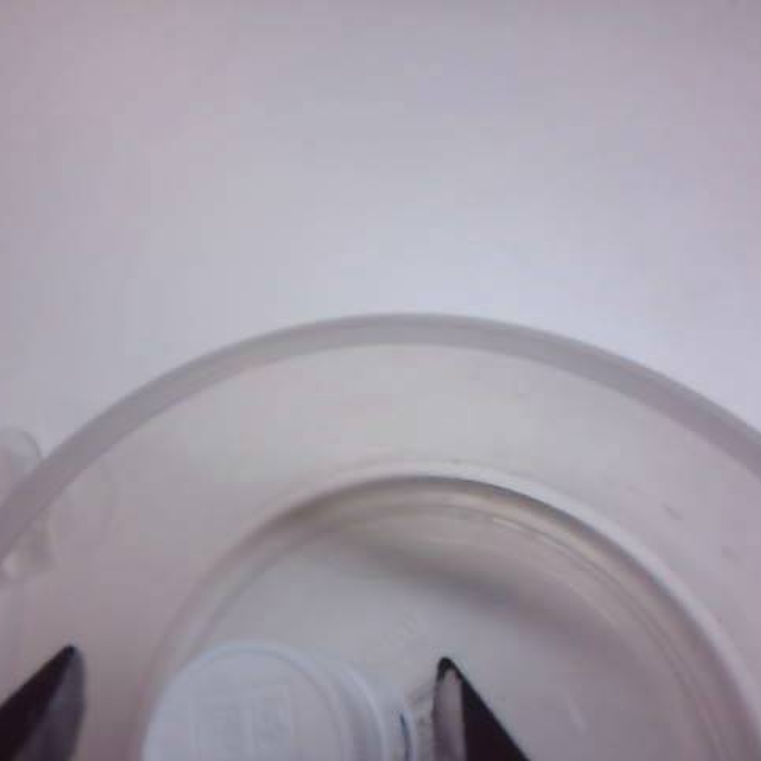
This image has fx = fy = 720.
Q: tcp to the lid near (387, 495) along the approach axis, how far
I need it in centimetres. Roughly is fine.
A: 7
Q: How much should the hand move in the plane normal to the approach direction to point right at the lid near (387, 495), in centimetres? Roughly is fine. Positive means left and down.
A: -2, 4
